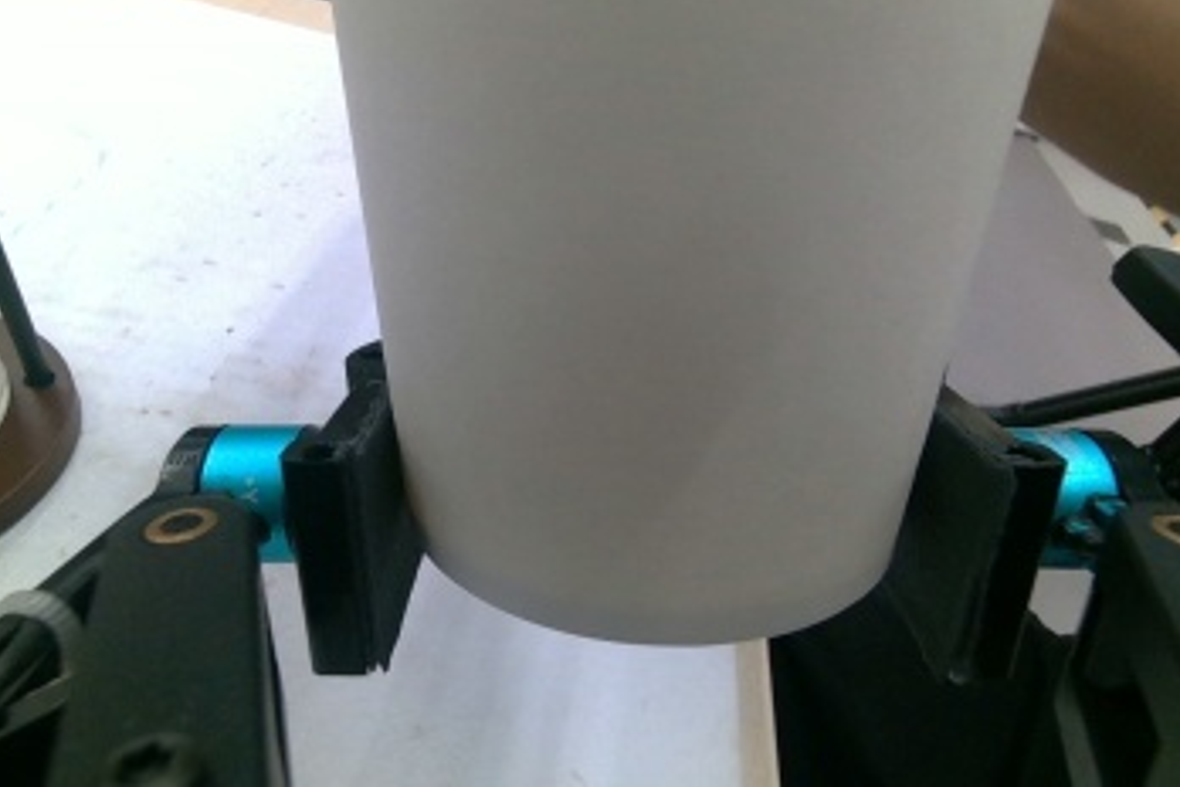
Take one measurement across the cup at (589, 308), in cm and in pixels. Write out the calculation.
Physical size ≈ 5.5 cm
Edges: (378, 308), (961, 308)
Size in pixels = 961 − 378 = 583 px
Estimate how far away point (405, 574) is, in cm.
8.5
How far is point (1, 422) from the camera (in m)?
0.220
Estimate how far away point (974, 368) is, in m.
1.555
